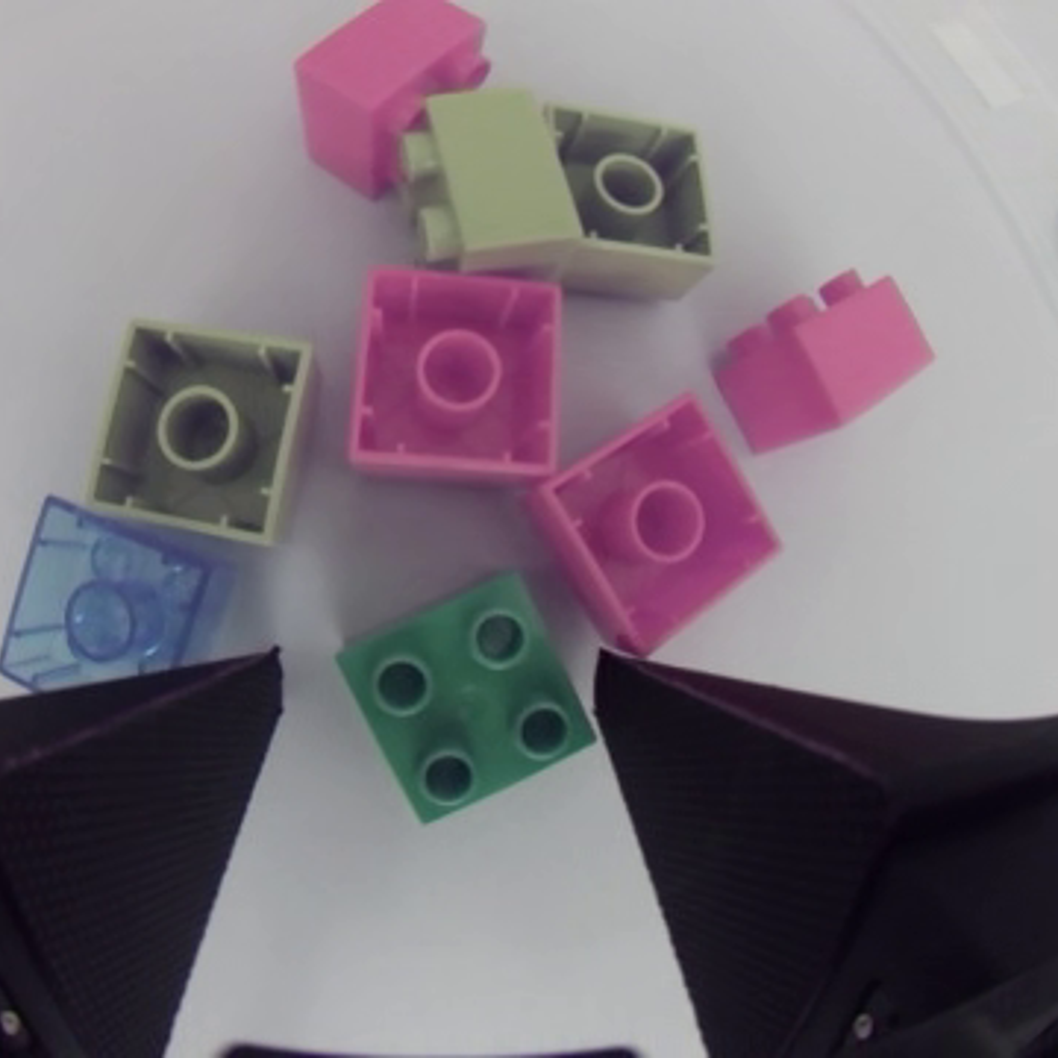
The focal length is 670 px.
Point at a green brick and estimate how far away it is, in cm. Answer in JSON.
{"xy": [456, 677], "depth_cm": 10.1}
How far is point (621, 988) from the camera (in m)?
0.112
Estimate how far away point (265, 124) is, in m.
0.127
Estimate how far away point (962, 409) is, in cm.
13.5
